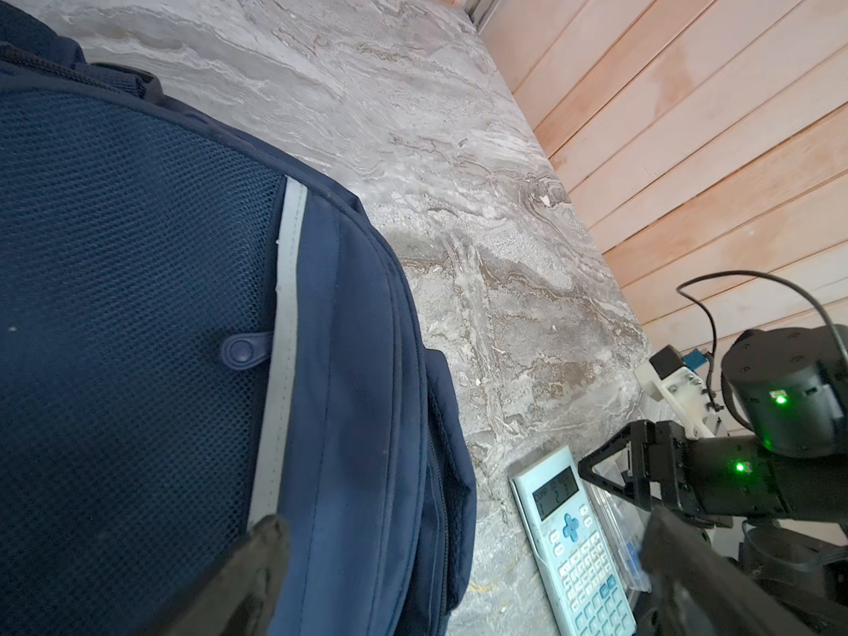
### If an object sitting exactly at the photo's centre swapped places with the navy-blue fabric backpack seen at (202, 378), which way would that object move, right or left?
left

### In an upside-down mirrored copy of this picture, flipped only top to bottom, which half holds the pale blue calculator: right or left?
right

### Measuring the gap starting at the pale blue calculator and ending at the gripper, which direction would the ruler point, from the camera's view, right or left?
left

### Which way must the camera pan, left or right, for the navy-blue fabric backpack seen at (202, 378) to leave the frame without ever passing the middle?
right

